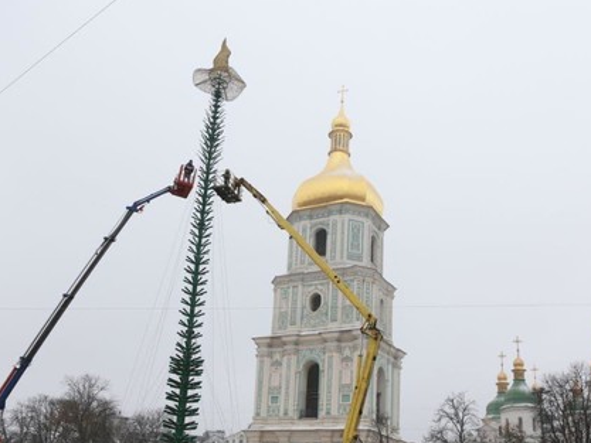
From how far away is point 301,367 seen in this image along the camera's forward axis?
4626 cm

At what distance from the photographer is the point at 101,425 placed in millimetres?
56515

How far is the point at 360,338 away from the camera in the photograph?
44386 mm

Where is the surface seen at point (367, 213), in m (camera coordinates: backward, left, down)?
(-50.02, -4.65, -0.55)

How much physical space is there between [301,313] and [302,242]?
2429 centimetres

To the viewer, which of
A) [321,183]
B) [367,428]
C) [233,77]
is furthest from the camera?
[321,183]

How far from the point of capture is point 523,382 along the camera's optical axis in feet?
238

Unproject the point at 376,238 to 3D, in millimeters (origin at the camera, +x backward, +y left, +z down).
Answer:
(-51104, -5314, 1119)

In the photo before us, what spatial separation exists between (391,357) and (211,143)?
106 ft

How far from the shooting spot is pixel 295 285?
4835cm

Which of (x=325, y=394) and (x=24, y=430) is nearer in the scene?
(x=325, y=394)

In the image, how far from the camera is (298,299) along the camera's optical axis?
47.9 m

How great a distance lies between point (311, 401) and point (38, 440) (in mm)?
23737

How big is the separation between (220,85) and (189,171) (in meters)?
2.41

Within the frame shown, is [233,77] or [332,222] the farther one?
[332,222]

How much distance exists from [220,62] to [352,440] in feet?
35.8

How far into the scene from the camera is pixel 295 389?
150 ft

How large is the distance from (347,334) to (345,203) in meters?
9.00

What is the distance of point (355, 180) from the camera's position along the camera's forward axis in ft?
168

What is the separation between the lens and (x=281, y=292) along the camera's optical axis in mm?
48871

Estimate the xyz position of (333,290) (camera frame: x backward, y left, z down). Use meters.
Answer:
(-46.94, -2.31, 4.19)

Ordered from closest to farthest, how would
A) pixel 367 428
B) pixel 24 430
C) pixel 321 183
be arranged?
pixel 367 428 → pixel 321 183 → pixel 24 430

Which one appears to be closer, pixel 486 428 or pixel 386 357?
pixel 386 357
